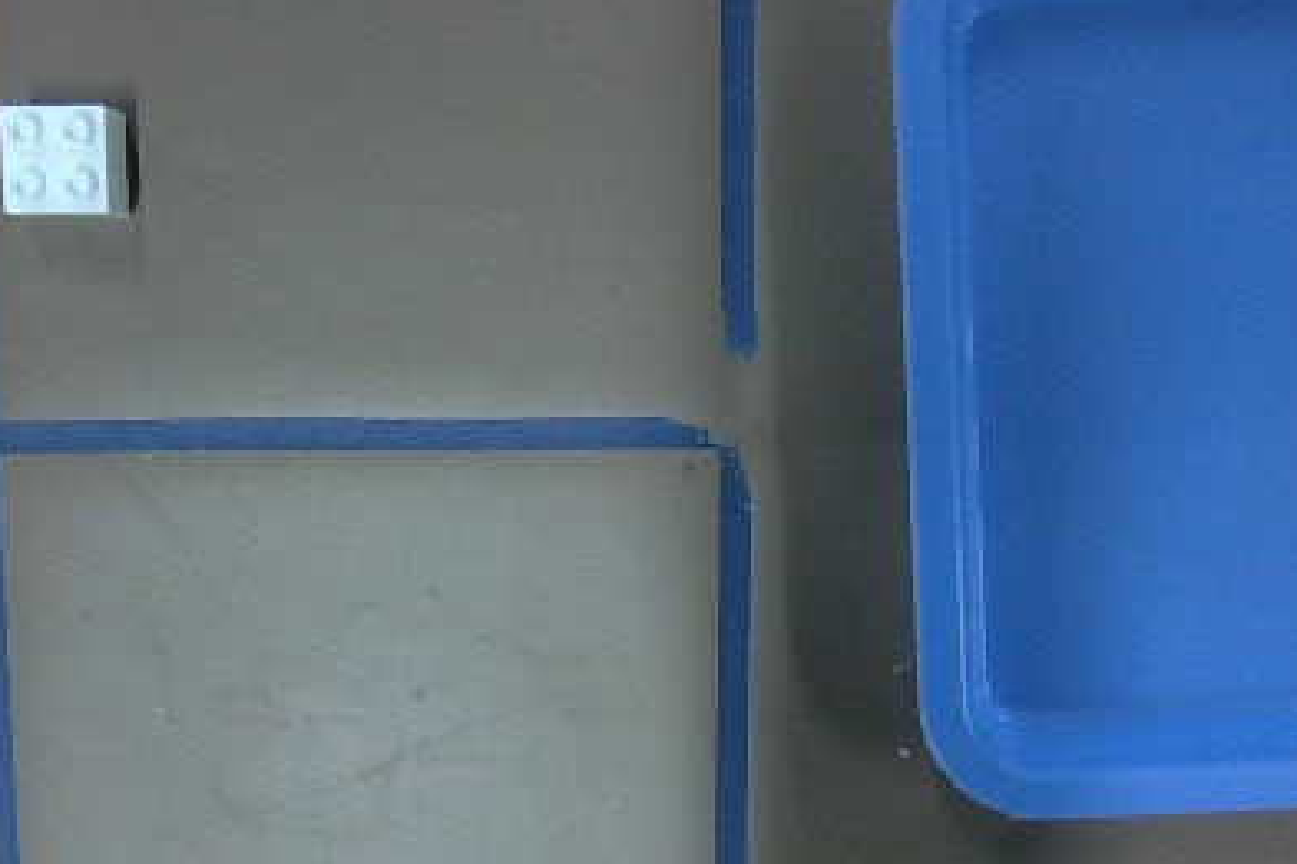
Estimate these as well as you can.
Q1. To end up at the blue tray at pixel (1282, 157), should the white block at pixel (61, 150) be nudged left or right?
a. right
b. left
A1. a

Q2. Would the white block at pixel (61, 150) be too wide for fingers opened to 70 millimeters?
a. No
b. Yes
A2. a

